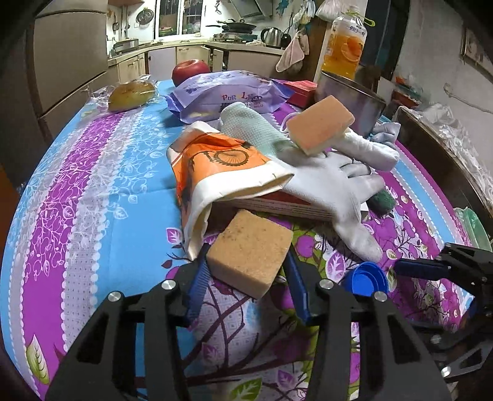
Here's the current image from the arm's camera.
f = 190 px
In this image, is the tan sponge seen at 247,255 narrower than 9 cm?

yep

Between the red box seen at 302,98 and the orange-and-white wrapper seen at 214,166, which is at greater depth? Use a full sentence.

Comparing how far the red box seen at 302,98 and the orange-and-white wrapper seen at 214,166 are from the camera, the farther is the red box.

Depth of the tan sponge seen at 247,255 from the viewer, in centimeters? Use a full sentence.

The distance from the camera to the tan sponge seen at 247,255 is 9.9 cm.

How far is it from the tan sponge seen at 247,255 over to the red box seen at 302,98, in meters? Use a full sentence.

The distance separating the tan sponge seen at 247,255 and the red box seen at 302,98 is roughly 0.331 m.

